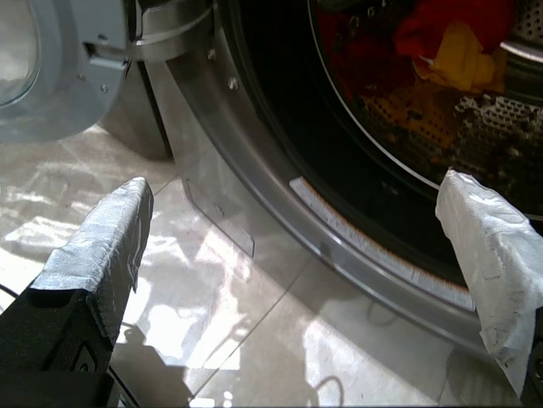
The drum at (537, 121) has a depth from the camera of 62.2cm.
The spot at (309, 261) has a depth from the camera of 51.9cm.
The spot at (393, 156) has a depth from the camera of 47.0cm.
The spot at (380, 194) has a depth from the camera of 44.2cm.
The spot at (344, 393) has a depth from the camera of 70.3cm.
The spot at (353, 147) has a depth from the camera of 44.9cm.
